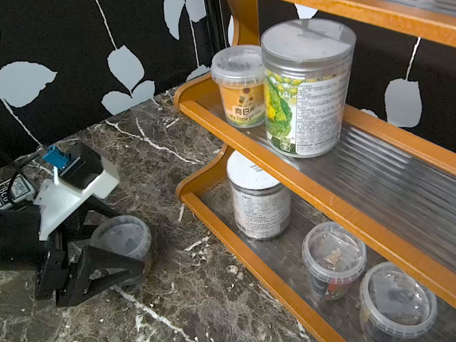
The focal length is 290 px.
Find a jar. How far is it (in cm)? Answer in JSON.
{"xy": [307, 47], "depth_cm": 24.7}
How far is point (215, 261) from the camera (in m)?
0.409
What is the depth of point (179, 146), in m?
0.584
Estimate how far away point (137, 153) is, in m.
0.573
